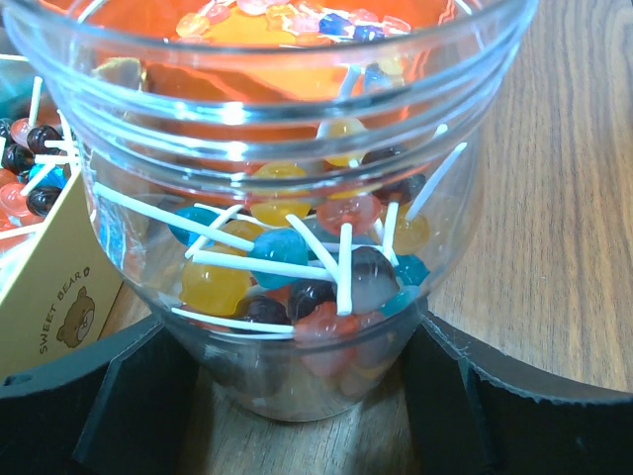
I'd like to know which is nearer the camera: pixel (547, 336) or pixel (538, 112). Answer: pixel (547, 336)
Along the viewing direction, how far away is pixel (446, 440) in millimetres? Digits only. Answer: 90
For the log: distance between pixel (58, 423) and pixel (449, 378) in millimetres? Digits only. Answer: 77
